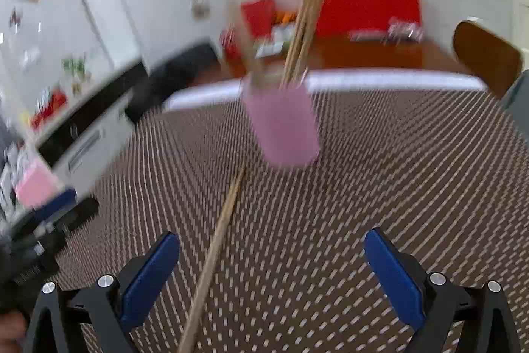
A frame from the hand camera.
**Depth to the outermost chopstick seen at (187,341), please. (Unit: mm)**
Approx. 164 millimetres.

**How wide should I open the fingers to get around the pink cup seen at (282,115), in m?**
Approx. 0.076 metres.

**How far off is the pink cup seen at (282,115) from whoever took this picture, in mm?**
Approx. 252 millimetres.

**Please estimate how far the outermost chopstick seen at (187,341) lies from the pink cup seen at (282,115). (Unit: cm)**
Approx. 25.5 centimetres.

